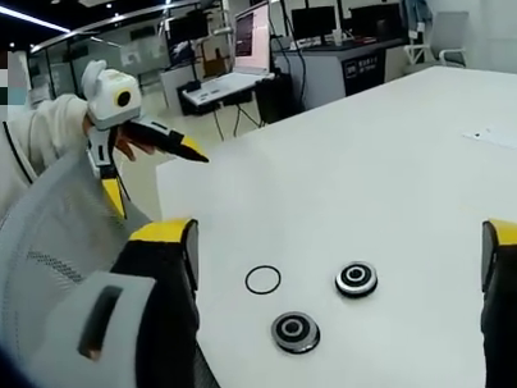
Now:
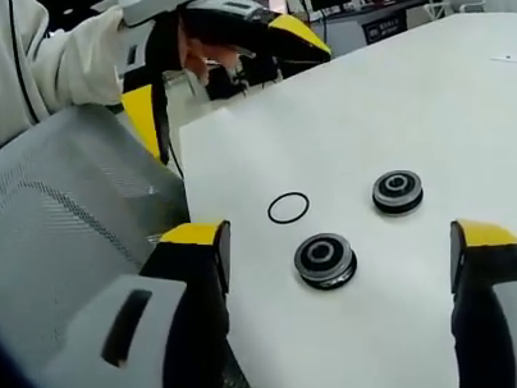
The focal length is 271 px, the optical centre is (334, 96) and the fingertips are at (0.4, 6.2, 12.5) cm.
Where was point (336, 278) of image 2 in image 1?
[306, 346]
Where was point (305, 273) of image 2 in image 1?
[279, 341]
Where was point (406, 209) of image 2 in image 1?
[363, 295]
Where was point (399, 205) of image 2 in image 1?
[358, 293]
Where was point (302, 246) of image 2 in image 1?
[277, 321]
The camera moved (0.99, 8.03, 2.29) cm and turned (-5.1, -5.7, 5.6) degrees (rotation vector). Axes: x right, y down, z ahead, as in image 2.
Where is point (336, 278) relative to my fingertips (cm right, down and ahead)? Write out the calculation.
Same point in image 1: (306, 346)
Lens distortion: too large to triangulate
Depth: about 15.1 cm
Right of the camera: about 0.2 cm
Down from the camera: about 12.1 cm
From the fingertips = (right, down, depth) - fingertips = (0.2, 12.1, 15.1) - (0.4, 6.2, 12.5) = (-0.2, 5.9, 2.6) cm
Would closing now pinch that exact spot? no
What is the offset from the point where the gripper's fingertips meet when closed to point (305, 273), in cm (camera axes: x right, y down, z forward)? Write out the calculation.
Same point in image 1: (279, 341)
Lens distortion: too large to triangulate
Depth: about 15.4 cm
Right of the camera: about -1.9 cm
Down from the camera: about 11.9 cm
From the fingertips = (right, down, depth) - fingertips = (-1.9, 11.9, 15.4) - (0.4, 6.2, 12.5) = (-2.3, 5.7, 2.9) cm
Would closing now pinch that exact spot? no
